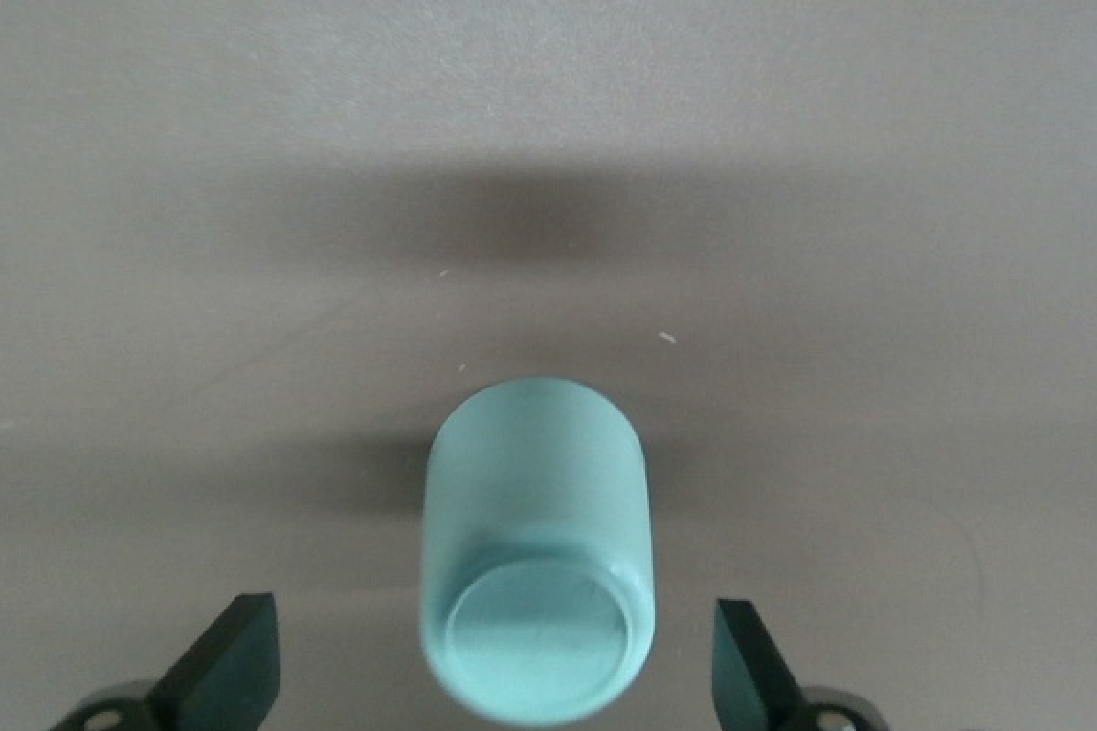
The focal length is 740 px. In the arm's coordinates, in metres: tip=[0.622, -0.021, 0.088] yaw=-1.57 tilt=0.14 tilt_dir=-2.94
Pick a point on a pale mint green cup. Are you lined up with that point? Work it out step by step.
Pale mint green cup: pixel (537, 573)
Going straight down, the gripper lands at: (504, 603)
Gap right in the picture: about 0.007 m
Gap up in the picture: about 0.007 m
Picture right, in the arm's axes = (cos(yaw), sin(yaw)) = (cos(-1.57), sin(-1.57)) = (0.001, -1.000)
Picture up, in the arm's axes = (-sin(yaw), cos(yaw)) = (1.000, 0.001)
Move = gap right * picture right + gap up * picture up = 0.007 * (0.001, -1.000) + 0.007 * (1.000, 0.001) = (0.007, -0.007) m
Goal = tip + move = (0.622, -0.021) + (0.007, -0.007) = (0.629, -0.028) m
Distance to move = sqrt(0.007^2 + (-0.007)^2) = 0.010 m
Lined up (within 0.02 m)? 0.010 < 0.02, so yes
